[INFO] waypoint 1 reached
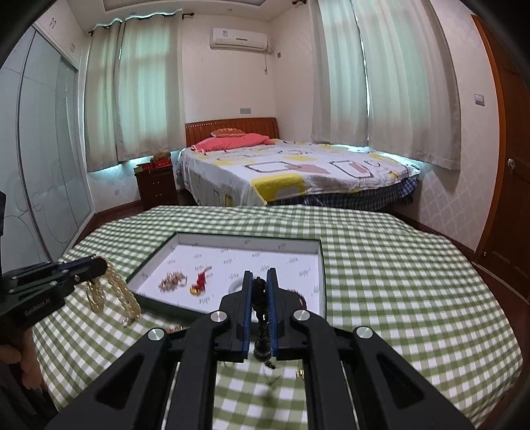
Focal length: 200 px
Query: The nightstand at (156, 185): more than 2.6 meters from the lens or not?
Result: Nope
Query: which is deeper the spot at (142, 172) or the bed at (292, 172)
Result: The spot at (142, 172)
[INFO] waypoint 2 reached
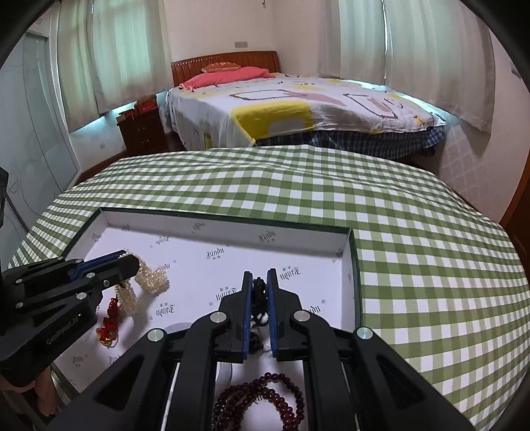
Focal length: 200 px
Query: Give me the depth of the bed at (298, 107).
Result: 0.44 meters
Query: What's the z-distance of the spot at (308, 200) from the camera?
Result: 0.25 meters
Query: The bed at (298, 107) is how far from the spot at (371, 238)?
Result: 0.40 meters
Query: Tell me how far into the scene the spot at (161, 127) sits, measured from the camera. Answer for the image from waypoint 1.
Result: 2.06 meters
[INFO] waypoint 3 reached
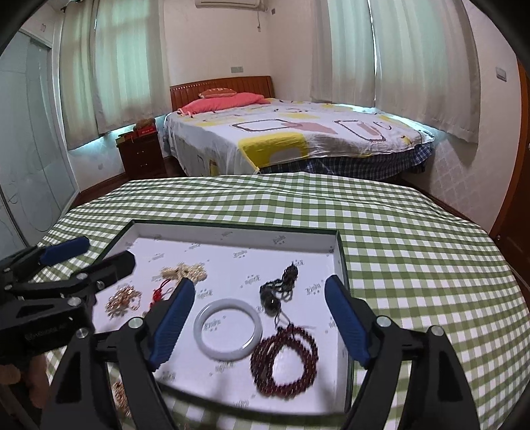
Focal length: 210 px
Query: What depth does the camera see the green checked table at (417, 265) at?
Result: 0.23 meters
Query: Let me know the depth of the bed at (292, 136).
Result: 0.58 meters
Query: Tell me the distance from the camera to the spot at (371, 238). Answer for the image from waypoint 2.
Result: 0.20 meters
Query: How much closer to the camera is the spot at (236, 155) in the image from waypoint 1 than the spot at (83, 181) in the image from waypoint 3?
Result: 0.25 meters
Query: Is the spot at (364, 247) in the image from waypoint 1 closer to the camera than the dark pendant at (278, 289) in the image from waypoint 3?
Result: Nope
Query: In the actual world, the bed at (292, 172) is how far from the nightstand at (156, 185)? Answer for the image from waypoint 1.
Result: 1.80 meters
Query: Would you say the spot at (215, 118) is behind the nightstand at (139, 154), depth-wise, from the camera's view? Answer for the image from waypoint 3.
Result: Nope
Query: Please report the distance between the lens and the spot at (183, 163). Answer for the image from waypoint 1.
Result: 2.01 meters
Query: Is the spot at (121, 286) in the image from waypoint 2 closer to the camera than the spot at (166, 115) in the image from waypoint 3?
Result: Yep
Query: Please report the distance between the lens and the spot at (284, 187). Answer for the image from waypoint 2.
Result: 0.26 meters
